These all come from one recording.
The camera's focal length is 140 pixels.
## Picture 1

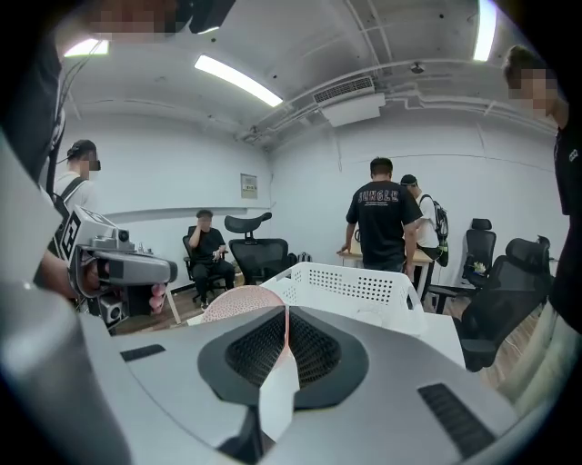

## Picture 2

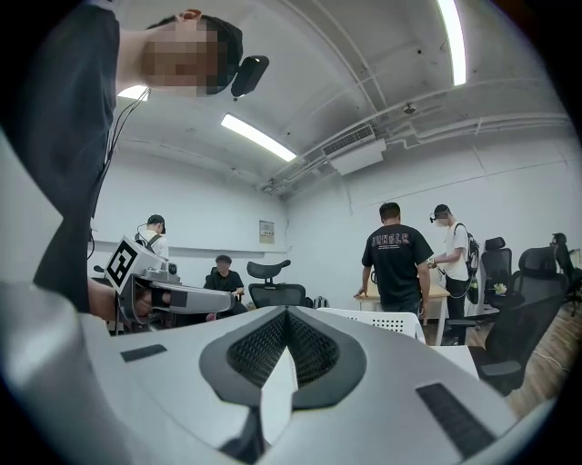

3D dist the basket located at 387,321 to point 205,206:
2.98 m
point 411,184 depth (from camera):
1.83 m
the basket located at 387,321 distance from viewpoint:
0.36 m
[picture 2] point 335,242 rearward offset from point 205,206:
0.39 m
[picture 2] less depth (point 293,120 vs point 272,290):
Point 272,290
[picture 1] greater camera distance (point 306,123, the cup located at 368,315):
Point 306,123
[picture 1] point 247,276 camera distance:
1.24 m
